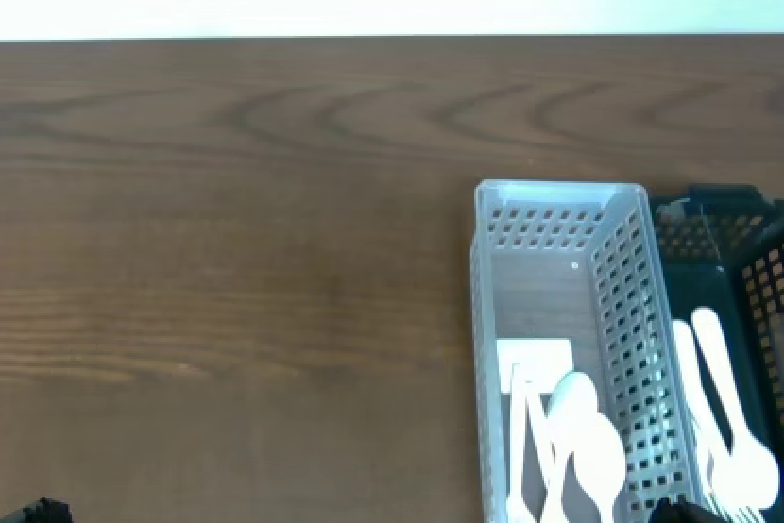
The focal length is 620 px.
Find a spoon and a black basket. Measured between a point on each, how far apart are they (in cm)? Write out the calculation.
Spoon: pixel (754, 465), depth ≈ 44.8 cm
Black basket: pixel (741, 259), depth ≈ 50.0 cm
Difference across the image ≈ 15.8 cm
Depth difference = 50.0 − 44.8 = 5.2 cm
Total distance = √(difference across the image² + depth difference²) = √(15.8² + 5.2²) = 16.6 cm
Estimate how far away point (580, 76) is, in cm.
60.3
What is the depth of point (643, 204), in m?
0.443
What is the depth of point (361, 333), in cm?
49.8
